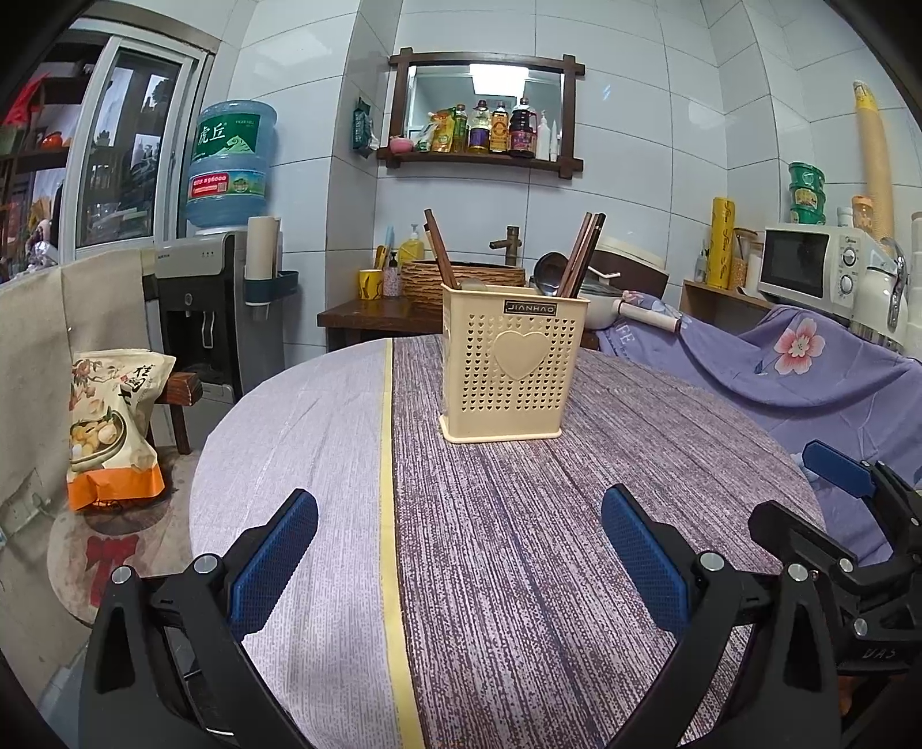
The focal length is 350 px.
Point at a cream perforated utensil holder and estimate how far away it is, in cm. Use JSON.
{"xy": [510, 344], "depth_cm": 32.9}
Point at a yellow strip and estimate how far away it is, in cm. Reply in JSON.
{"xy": [398, 669], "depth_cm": 13.8}
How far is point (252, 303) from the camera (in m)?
0.79
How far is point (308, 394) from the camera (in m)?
0.44
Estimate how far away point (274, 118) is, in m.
0.72
